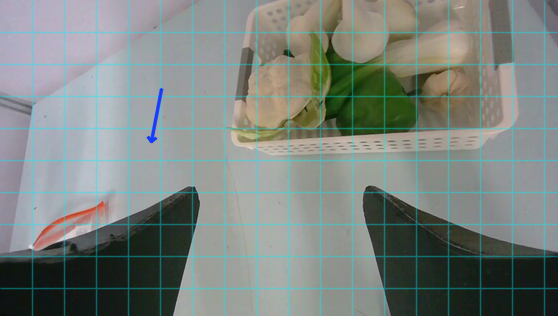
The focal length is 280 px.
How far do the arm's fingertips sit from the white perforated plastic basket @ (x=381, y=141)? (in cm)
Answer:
19.0 cm
